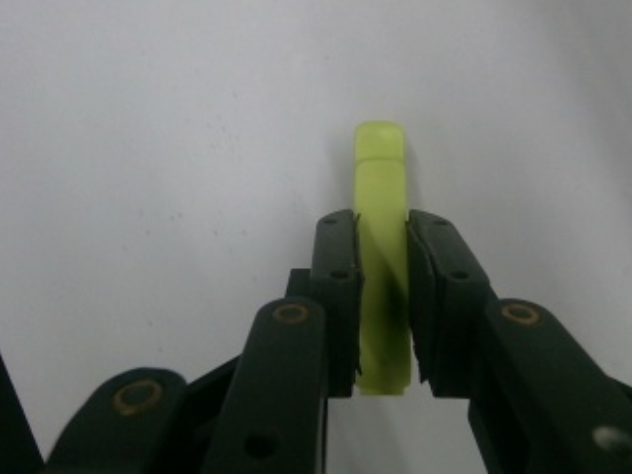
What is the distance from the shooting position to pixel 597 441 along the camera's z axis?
0.043 m

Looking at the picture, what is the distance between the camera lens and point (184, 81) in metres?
0.129

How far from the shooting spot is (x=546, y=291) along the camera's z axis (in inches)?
4.68

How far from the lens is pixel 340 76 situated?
0.127 metres

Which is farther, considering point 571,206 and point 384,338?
point 571,206

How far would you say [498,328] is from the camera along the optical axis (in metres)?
0.063

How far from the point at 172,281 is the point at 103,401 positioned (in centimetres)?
7.0

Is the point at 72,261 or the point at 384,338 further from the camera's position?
the point at 72,261

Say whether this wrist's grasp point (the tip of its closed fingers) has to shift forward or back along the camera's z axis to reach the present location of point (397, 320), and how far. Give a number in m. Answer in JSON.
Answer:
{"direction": "back", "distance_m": 0.021}

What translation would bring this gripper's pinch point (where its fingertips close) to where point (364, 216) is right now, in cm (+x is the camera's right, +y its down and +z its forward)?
(-0.6, -1.1, -1.8)

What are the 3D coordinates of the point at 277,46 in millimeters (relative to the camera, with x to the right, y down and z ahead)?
(-11, -57, 128)

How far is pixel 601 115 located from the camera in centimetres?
12.2

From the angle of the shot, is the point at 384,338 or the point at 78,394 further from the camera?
the point at 78,394

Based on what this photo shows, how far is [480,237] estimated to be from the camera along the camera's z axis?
4.76 inches

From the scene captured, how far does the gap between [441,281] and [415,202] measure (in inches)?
2.14

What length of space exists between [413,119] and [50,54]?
10.9cm

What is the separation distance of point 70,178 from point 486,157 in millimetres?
121

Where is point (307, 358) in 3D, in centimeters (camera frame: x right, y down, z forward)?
(-0.1, 1.7, 5.9)

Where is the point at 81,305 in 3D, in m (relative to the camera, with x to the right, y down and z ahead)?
(-0.066, 0.019, 0.126)

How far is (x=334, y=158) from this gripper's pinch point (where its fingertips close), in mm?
34

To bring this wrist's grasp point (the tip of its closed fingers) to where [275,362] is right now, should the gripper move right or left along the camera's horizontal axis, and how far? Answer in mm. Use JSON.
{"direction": "left", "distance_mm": 22}

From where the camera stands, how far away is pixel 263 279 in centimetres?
12.3

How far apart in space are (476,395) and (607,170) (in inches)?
3.51

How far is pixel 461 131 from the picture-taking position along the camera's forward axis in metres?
0.124
